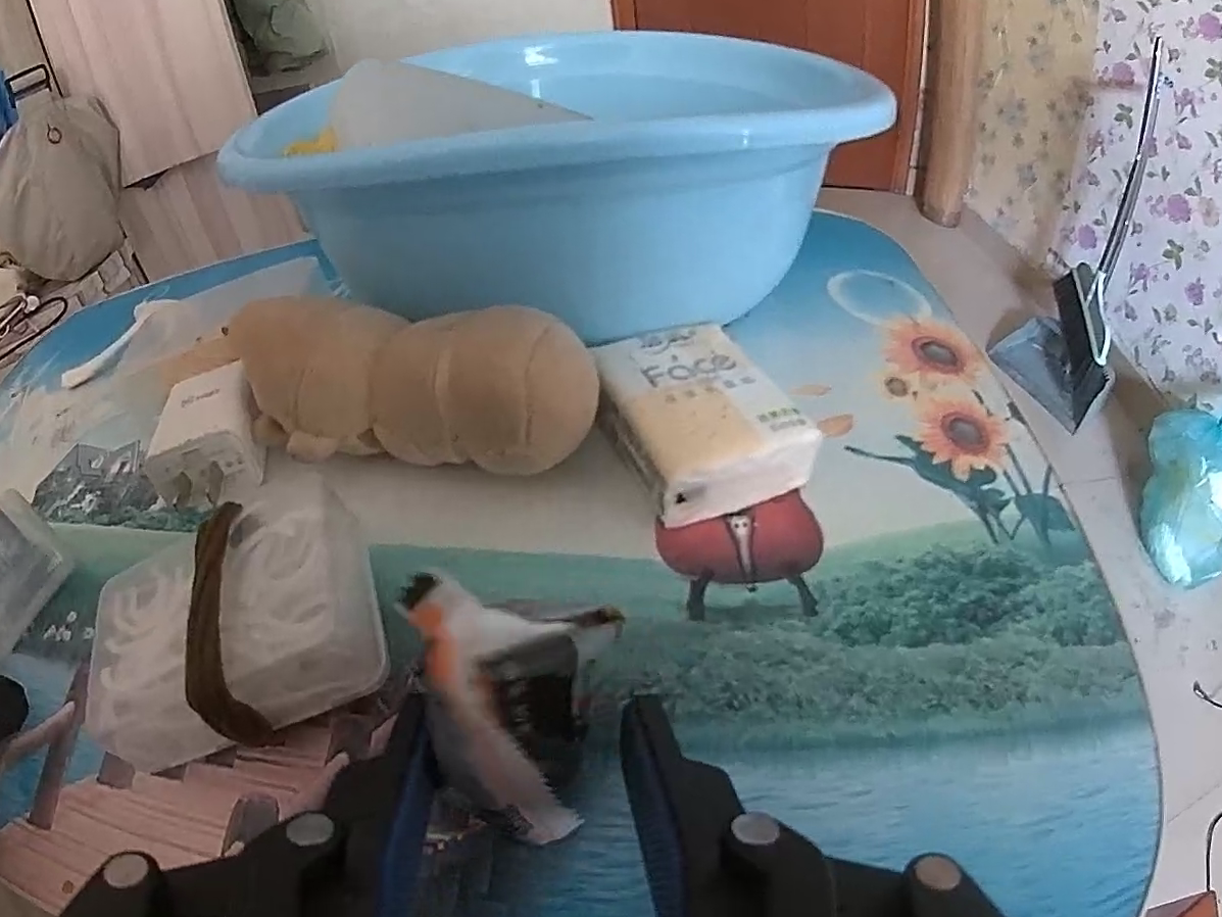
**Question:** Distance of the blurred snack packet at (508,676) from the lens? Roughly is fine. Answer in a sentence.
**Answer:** The distance between the lens and the blurred snack packet at (508,676) is 11 centimeters.

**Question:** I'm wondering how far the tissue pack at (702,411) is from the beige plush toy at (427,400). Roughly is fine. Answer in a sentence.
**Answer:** In the real scene, the beige plush toy at (427,400) and the tissue pack at (702,411) are separated by 7 centimeters, point to point.

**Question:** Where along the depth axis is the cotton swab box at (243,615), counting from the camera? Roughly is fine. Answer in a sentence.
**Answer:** From the viewpoint of this photo, the cotton swab box at (243,615) is 12 centimeters away.

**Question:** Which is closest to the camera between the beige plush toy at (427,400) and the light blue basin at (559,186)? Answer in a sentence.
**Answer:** Of the beige plush toy at (427,400) and the light blue basin at (559,186), the camera is closer to the light blue basin.

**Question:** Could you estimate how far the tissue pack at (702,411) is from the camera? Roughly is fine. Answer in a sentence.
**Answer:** From the lens, the tissue pack at (702,411) is about 15 centimeters away.

